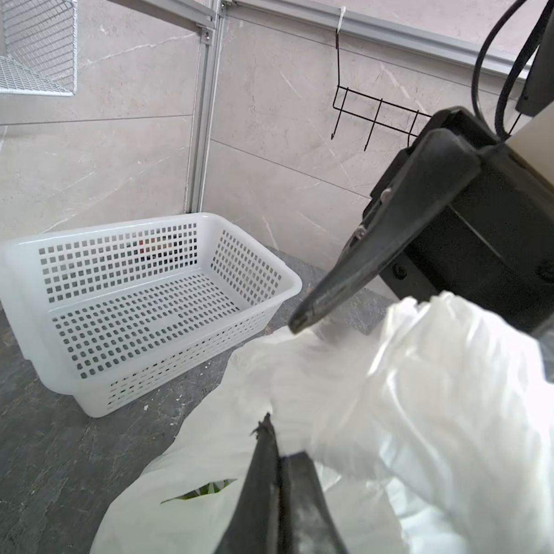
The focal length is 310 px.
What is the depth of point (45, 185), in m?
0.465
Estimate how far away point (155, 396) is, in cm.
39.3
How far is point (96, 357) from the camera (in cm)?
41.2
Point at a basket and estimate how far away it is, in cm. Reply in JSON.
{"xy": [127, 301], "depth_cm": 50.8}
